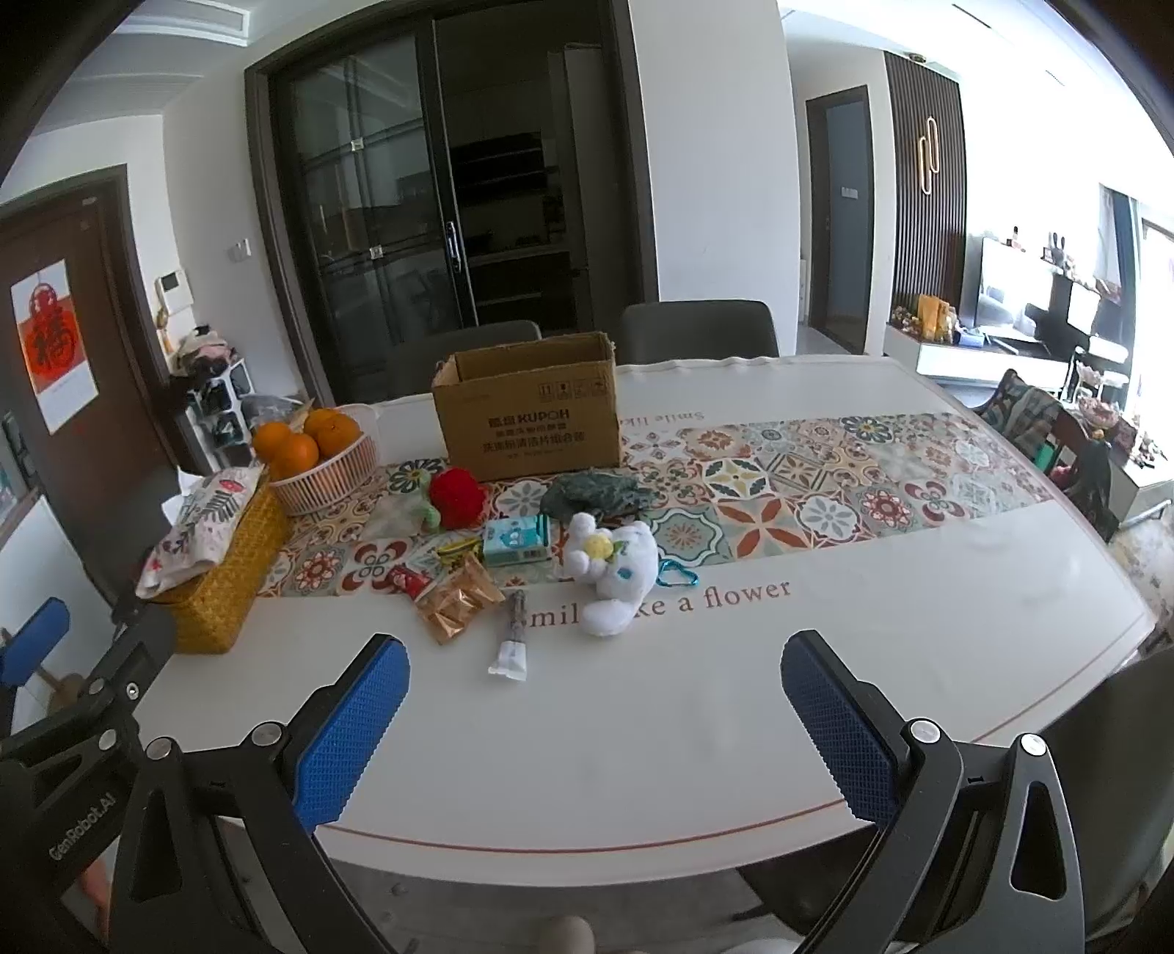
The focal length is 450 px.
Does a rightward nudge carry the wicker box seen at <221, 580> away from the centre or toward the centre of the image?
=> toward the centre
If I poke the wicker box seen at <221, 580> on its left side, will it slide toward the centre of the photo?
=> yes
